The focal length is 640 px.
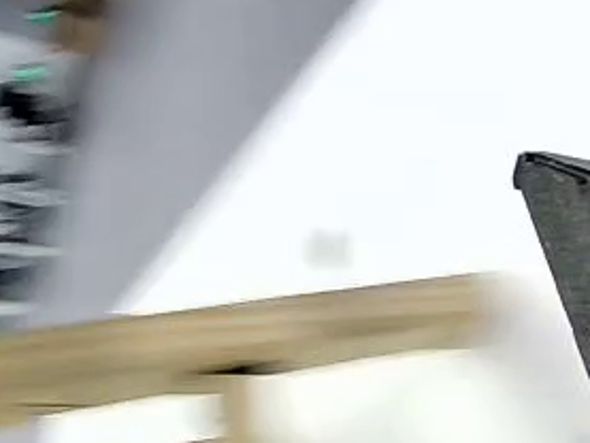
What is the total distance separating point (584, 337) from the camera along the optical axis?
96 mm

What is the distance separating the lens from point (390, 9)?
37.5cm

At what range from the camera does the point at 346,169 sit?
0.386 meters

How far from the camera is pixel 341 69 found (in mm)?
409

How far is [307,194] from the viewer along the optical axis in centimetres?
41.5

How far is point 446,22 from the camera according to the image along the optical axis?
1.094 feet
